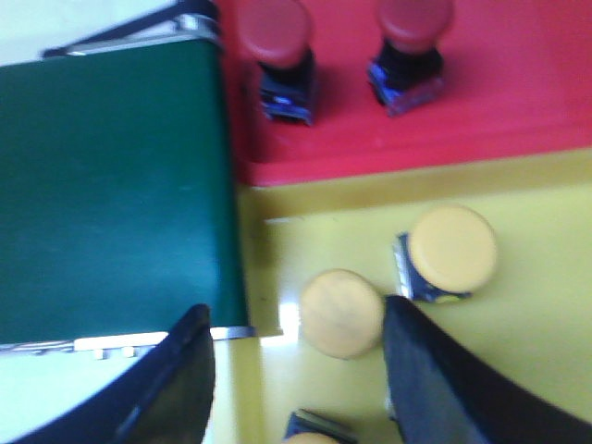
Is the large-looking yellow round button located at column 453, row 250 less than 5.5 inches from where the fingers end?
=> Yes
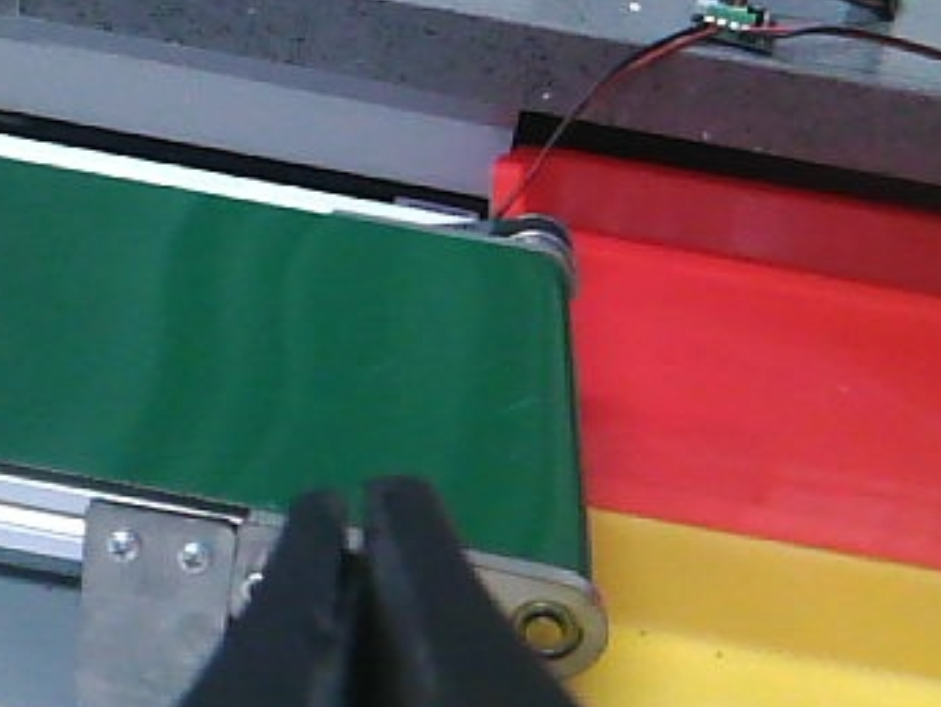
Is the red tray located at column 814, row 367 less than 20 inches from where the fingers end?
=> Yes
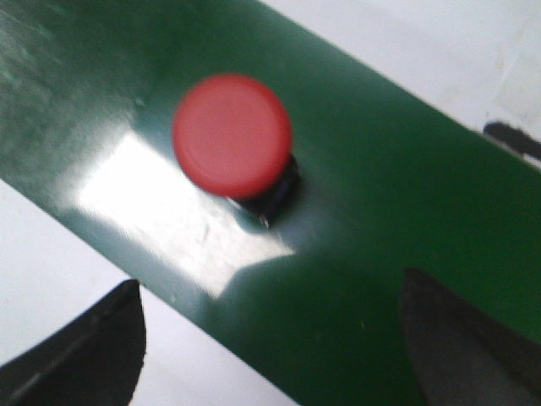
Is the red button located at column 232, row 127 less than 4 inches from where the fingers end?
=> Yes
